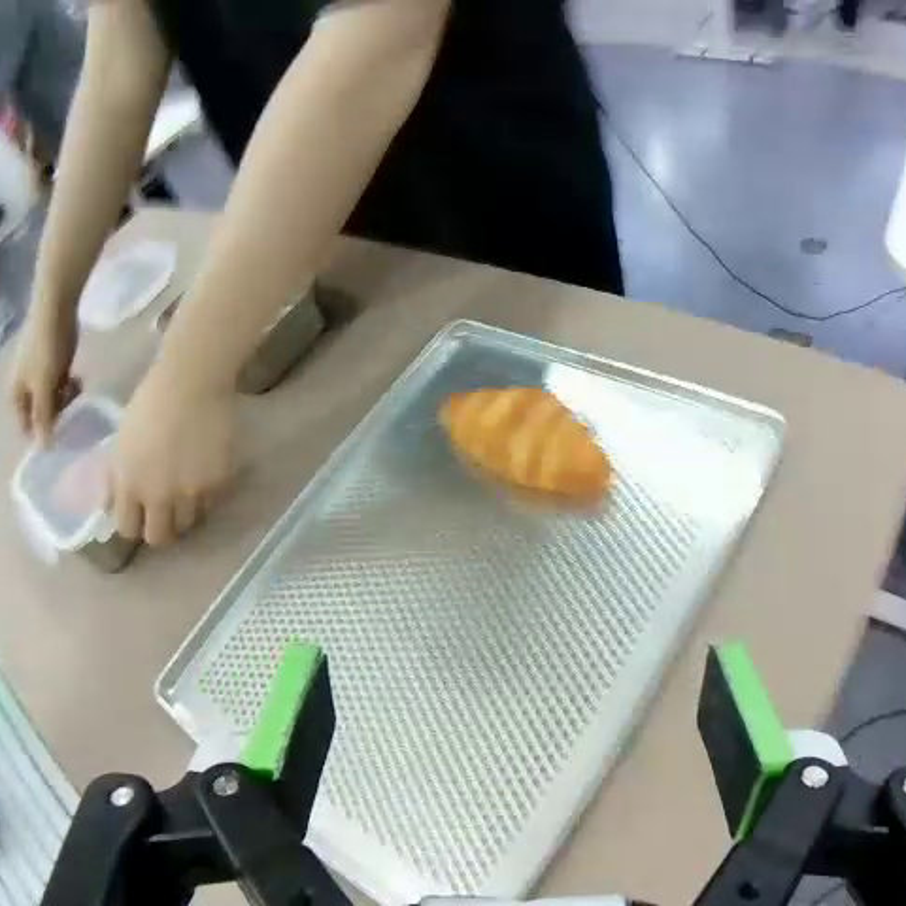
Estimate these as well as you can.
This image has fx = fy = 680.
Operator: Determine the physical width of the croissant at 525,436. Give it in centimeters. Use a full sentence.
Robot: Side to side, the width of the croissant at 525,436 is about 6.9 cm.
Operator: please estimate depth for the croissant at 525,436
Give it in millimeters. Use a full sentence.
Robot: The croissant at 525,436 has a depth from the camera of 456 mm.
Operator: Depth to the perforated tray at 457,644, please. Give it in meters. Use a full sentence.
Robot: The perforated tray at 457,644 is at a depth of 0.428 m.
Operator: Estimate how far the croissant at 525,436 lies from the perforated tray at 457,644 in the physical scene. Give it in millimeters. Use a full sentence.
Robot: The vector from the perforated tray at 457,644 to the croissant at 525,436 has a length of 144 mm.
